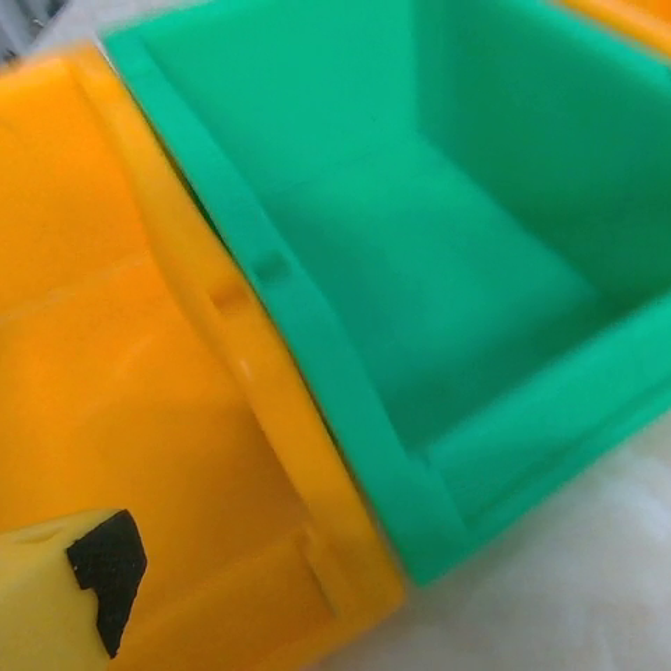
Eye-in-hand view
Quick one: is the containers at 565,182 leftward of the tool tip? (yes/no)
no
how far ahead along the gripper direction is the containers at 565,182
11.8 centimetres
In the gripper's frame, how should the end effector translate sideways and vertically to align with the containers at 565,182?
right 5.3 centimetres and up 3.9 centimetres
